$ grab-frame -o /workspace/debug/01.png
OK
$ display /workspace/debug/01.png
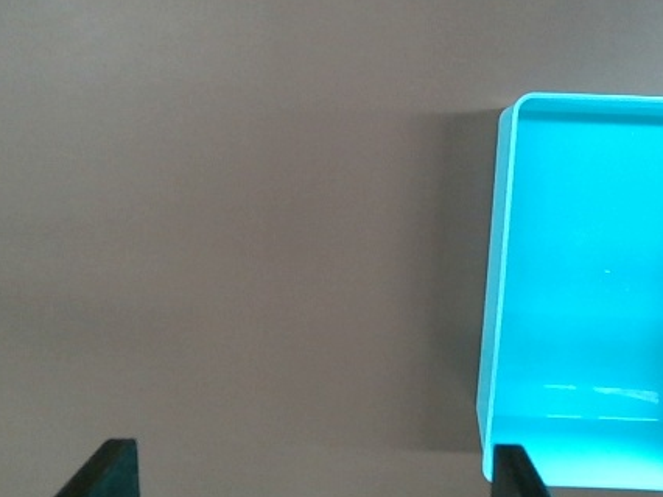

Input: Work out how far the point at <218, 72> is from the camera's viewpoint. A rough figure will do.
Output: approximately 55 centimetres
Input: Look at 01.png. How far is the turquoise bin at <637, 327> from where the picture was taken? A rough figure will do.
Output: approximately 57 centimetres
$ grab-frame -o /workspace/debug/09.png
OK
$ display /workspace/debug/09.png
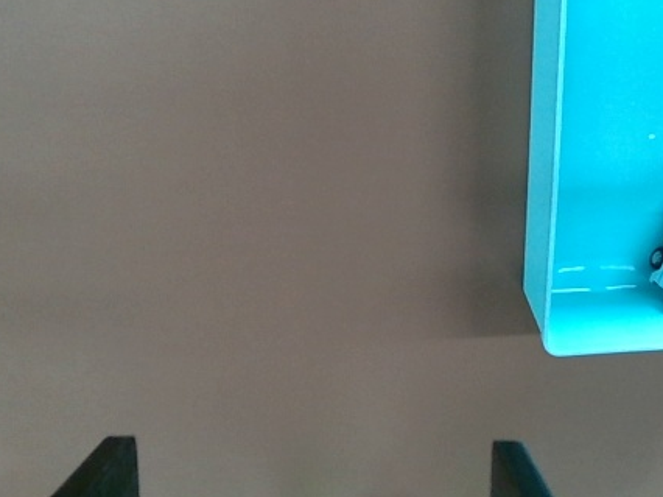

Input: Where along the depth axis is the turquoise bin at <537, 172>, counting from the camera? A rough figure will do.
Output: approximately 51 centimetres
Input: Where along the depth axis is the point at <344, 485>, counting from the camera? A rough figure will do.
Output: approximately 67 centimetres
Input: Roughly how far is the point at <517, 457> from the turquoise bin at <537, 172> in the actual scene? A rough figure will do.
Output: approximately 41 centimetres
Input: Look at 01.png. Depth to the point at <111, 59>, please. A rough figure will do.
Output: approximately 55 centimetres
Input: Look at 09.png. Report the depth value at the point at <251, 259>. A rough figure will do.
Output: approximately 58 centimetres
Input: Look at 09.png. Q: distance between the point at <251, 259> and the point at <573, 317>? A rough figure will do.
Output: approximately 31 centimetres
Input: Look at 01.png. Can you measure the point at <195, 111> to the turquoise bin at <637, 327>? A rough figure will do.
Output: approximately 47 centimetres
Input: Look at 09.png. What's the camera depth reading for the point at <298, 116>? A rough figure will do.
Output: approximately 54 centimetres
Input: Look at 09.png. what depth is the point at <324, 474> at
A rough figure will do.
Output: approximately 67 centimetres
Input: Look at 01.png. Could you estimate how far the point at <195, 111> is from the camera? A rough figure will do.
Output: approximately 55 centimetres
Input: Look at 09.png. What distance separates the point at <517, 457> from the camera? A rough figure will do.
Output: approximately 14 centimetres
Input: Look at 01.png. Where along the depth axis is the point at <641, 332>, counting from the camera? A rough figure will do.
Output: approximately 57 centimetres
